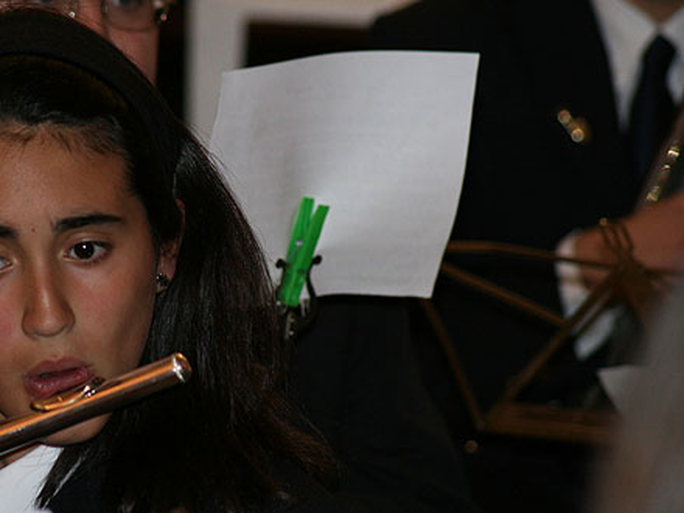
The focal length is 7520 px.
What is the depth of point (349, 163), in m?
4.980
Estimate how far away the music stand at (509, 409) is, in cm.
501.8
